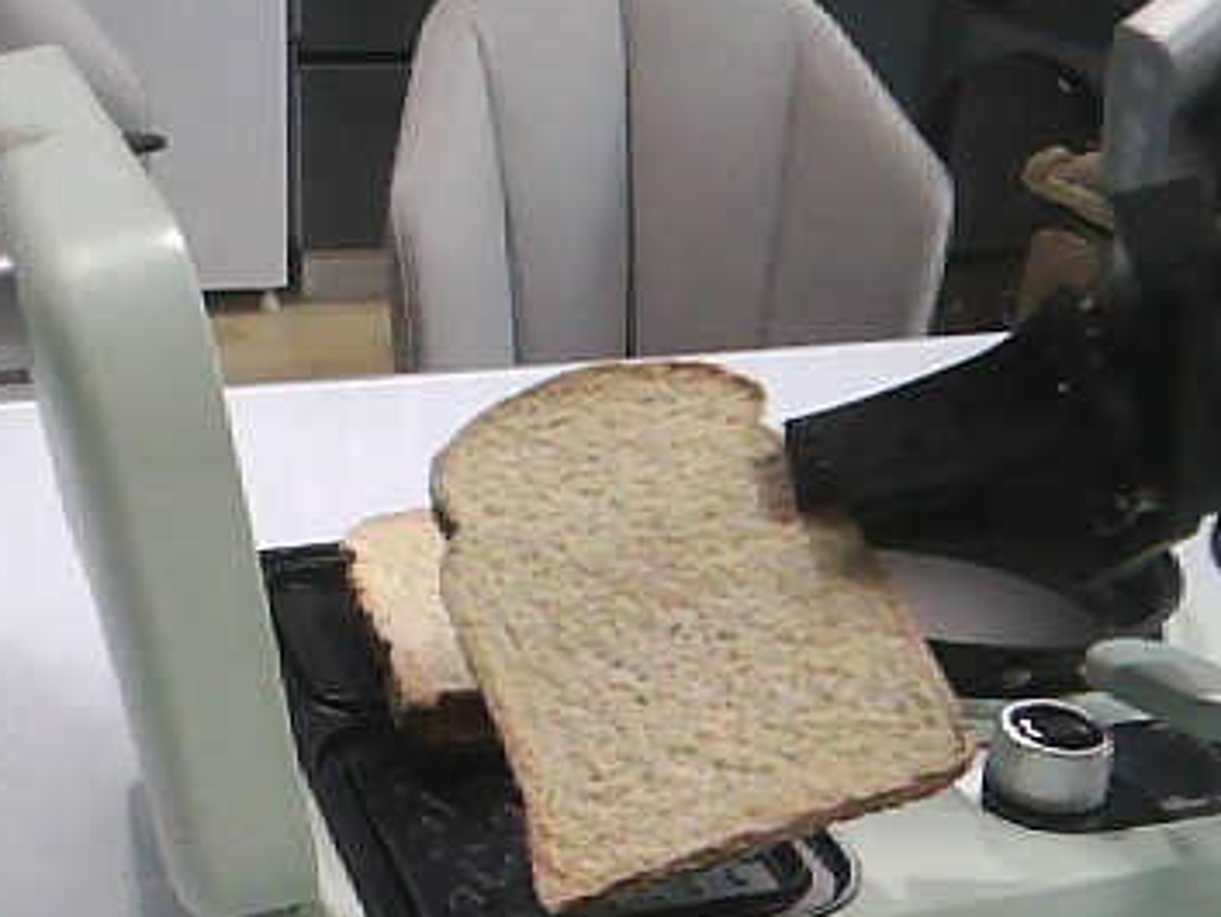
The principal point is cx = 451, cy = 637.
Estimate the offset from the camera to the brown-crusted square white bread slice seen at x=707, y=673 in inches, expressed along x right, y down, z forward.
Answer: (2.3, 0.3, 15.4)
